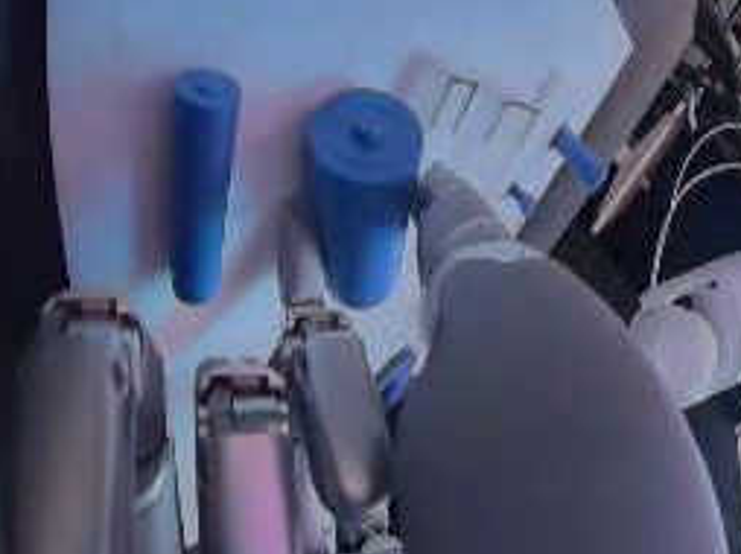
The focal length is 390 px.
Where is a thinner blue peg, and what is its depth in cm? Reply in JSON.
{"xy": [199, 179], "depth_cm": 7.6}
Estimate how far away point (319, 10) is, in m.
0.09
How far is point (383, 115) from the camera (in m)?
0.11
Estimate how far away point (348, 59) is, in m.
0.10
